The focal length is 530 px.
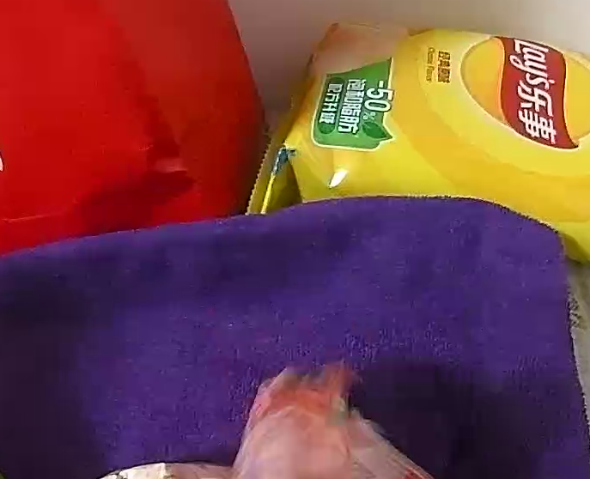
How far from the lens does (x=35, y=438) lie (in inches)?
6.95

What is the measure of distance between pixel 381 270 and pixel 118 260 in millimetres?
96

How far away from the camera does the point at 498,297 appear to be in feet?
0.481

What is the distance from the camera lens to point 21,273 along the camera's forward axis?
0.655 ft

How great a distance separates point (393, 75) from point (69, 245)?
0.143 metres

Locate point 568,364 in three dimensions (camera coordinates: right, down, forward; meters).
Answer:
(0.075, 0.030, 0.127)

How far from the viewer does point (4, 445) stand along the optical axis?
177mm

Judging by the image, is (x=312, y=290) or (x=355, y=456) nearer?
(x=355, y=456)

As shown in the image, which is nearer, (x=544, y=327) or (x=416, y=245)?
(x=544, y=327)

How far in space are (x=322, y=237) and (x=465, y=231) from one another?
0.047m

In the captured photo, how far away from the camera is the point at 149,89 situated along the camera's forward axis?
0.150 metres

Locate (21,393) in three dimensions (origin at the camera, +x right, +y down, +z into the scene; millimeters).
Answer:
(-113, 59, 190)

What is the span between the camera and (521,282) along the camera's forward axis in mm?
146

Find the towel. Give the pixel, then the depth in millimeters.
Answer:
(185, 330), 191 millimeters

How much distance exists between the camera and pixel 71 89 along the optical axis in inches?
5.85

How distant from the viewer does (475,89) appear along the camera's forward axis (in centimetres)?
19.7

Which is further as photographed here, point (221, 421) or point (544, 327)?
point (221, 421)

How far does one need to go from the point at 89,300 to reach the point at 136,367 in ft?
0.115
